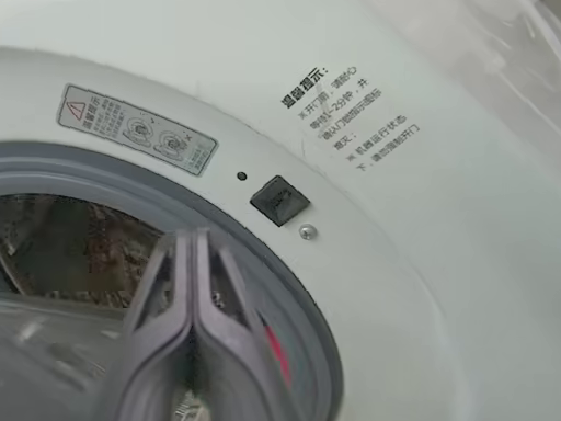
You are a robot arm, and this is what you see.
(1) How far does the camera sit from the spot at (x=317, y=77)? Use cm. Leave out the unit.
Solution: 20.3
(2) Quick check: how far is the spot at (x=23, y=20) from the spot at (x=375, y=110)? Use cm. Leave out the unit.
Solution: 14.8
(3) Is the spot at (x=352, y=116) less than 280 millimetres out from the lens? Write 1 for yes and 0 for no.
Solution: 1
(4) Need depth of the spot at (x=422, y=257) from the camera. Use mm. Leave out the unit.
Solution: 247
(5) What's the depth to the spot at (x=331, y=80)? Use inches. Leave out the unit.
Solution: 8.0
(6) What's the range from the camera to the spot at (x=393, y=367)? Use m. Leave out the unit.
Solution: 0.326
